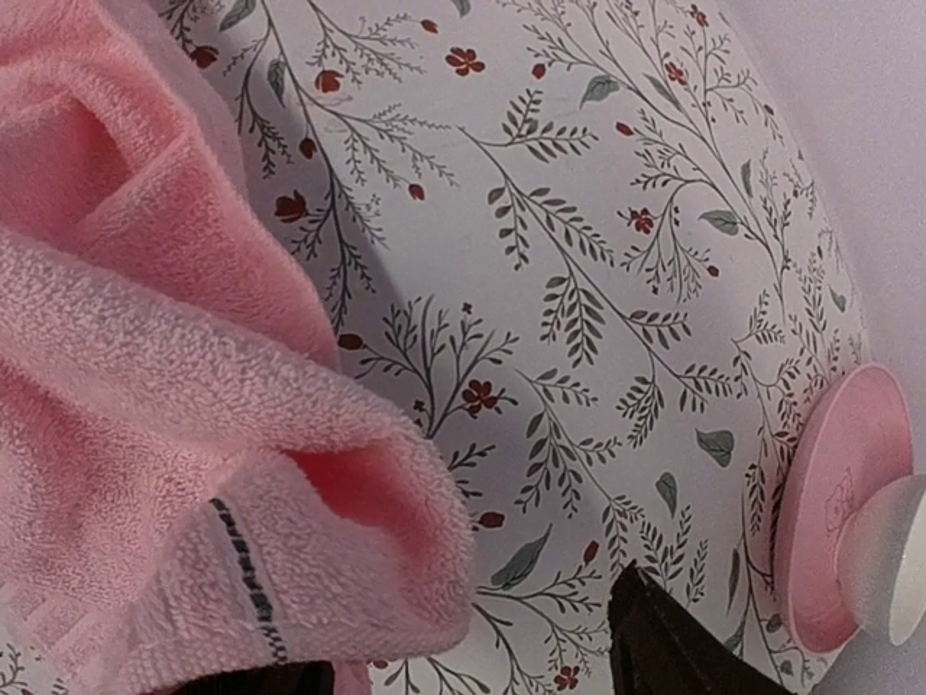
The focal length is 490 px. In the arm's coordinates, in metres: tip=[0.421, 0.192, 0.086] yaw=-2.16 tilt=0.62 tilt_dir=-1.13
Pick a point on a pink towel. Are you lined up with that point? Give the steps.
Pink towel: pixel (220, 507)
Going straight down, the gripper lands at: (464, 589)
Gap right in the image ≈ -0.047 m
Gap up in the image ≈ 0.024 m
Image right, in the arm's axes = (cos(yaw), sin(yaw)) = (cos(-2.16), sin(-2.16)) = (-0.556, -0.831)
Image up, in the arm's axes = (-sin(yaw), cos(yaw)) = (0.831, -0.556)
Move = gap right × image right + gap up × image up = -0.047 × (-0.556, -0.831) + 0.024 × (0.831, -0.556) = (0.046, 0.026) m
Target = tip + move = (0.421, 0.192) + (0.046, 0.026) = (0.467, 0.218) m
Distance to move = √(0.046² + 0.026²) = 0.053 m
Lined up (within 0.02 m)? 0.053 ≥ 0.02, so no
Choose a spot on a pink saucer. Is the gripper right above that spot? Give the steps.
Pink saucer: pixel (857, 442)
Going straight down, the gripper lands at: (464, 589)
Gap right in the image ≈ 0.318 m
Gap up in the image ≈ -0.008 m, ignoring height (the point only appears above the landing spot because of the viewpoint)
Image right, in the arm's axes = (cos(yaw), sin(yaw)) = (cos(-2.16), sin(-2.16)) = (-0.556, -0.831)
Image up, in the arm's axes = (-sin(yaw), cos(yaw)) = (0.831, -0.556)
Move = gap right × image right + gap up × image up = 0.318 × (-0.556, -0.831) + (-0.008) × (0.831, -0.556) = (-0.183, -0.260) m
Target = tip + move = (0.421, 0.192) + (-0.183, -0.260) = (0.238, -0.068) m
Distance to move = √((-0.183)² + (-0.260)²) = 0.318 m
Lined up (within 0.02 m)? 0.318 ≥ 0.02, so no
